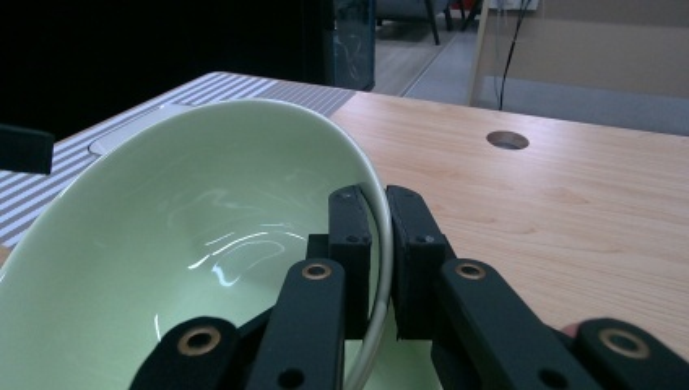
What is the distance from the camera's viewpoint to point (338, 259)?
0.077m

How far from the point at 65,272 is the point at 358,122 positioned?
1.290 ft

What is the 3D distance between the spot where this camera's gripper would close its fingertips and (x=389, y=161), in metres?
0.301

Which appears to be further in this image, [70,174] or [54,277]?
[70,174]

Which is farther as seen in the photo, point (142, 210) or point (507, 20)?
point (507, 20)

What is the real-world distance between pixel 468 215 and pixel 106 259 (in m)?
0.282

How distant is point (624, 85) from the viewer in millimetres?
1301

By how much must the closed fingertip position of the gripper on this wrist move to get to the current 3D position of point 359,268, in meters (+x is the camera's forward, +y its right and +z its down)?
(-0.034, -0.005, 0.010)

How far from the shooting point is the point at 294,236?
18.4cm

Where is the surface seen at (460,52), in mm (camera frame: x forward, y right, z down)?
(2798, 929, -1129)

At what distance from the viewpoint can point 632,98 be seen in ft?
6.475

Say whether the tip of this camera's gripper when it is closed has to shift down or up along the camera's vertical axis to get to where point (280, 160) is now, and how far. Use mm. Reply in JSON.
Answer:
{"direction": "up", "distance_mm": 23}

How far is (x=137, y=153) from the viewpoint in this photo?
167 mm

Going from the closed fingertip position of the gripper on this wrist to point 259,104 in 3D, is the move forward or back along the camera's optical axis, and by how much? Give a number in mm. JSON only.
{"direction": "forward", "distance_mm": 49}

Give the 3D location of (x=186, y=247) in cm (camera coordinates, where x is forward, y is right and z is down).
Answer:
(18.2, -8.2, 2.8)

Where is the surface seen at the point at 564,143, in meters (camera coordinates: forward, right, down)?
(0.427, 0.268, -0.062)

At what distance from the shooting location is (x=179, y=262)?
7.10 inches

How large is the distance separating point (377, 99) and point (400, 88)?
1786 millimetres

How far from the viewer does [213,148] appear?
0.175 meters

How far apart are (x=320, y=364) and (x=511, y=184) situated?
36.3 cm

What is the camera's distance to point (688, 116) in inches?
70.03

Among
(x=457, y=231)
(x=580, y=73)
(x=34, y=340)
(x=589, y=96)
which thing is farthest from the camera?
(x=589, y=96)

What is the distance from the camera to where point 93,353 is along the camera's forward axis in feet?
0.449

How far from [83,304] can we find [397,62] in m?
2.761

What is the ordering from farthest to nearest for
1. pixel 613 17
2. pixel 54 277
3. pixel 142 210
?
pixel 613 17 > pixel 142 210 > pixel 54 277

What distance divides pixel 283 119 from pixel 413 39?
10.874 ft

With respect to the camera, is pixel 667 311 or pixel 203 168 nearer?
pixel 203 168
